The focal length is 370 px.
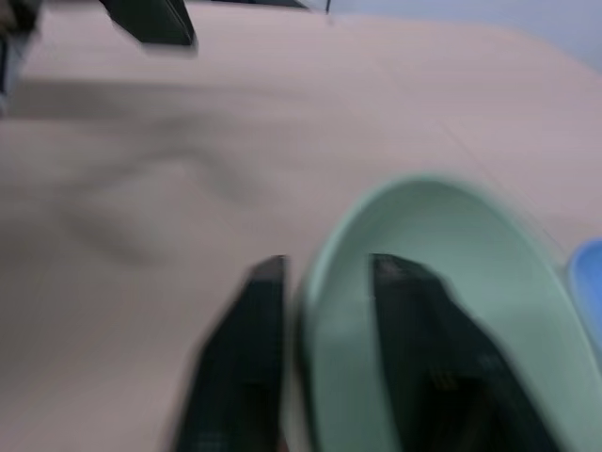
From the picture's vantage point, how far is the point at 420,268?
8.3cm

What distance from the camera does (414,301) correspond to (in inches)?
2.96

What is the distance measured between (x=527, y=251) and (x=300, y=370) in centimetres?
13.1

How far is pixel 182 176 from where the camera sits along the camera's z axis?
271mm

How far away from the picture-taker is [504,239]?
0.162 m

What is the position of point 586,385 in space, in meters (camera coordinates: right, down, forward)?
(0.118, 0.065, 0.149)

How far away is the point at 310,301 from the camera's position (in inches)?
3.13

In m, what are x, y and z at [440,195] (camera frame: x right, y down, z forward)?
(0.057, -0.012, 0.147)

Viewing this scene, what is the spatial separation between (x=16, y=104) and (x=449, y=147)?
0.388 metres

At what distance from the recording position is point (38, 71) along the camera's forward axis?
0.341 meters

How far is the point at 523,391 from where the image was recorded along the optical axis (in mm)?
62

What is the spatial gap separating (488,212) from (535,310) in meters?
0.050

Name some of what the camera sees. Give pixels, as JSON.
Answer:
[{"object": "green bowl", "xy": [489, 274]}]

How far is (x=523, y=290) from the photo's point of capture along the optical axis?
0.164 metres
